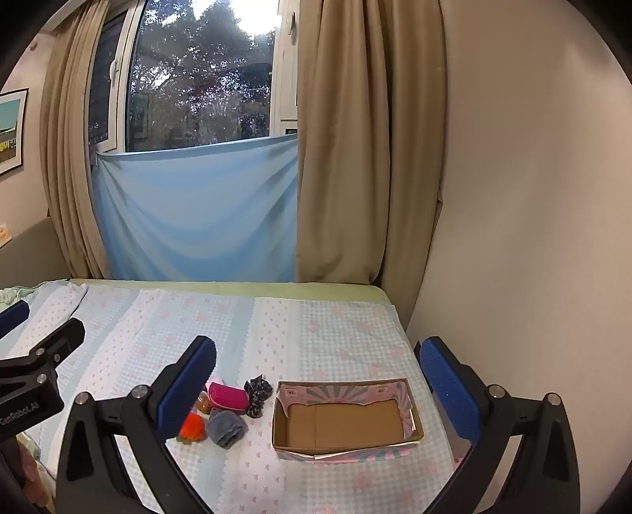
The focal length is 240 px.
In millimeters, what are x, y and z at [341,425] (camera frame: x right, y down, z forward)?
(59, 358, 469)

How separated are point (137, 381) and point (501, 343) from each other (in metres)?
0.986

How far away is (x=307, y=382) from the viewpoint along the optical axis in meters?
0.482

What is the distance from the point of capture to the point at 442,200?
0.748 m

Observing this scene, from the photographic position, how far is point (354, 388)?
1.602ft

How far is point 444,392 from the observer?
0.083m

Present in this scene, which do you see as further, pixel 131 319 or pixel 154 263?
pixel 154 263

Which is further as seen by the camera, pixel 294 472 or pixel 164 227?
pixel 164 227

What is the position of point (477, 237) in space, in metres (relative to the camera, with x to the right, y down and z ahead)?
(0.461, -0.088, 0.577)

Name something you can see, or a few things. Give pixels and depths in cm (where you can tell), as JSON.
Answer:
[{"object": "open cardboard box", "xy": [347, 425], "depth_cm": 46.8}, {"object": "grey rolled cloth", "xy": [226, 427], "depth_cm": 41.1}, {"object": "orange pom-pom", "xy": [194, 428], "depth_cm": 40.2}, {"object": "black patterned scrunchie", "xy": [258, 395], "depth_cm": 51.9}, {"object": "light blue checked cover", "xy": [316, 328], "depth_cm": 75.5}, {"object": "wall", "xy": [533, 237]}]

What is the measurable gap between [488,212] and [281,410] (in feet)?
2.319

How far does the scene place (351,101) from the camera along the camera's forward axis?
0.625 meters

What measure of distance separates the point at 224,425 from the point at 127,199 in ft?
3.619

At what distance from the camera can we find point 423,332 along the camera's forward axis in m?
0.893

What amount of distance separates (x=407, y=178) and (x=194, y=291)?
2.981 ft

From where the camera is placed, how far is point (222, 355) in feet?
2.087

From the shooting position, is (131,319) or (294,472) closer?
(294,472)

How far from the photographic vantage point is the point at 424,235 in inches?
32.78
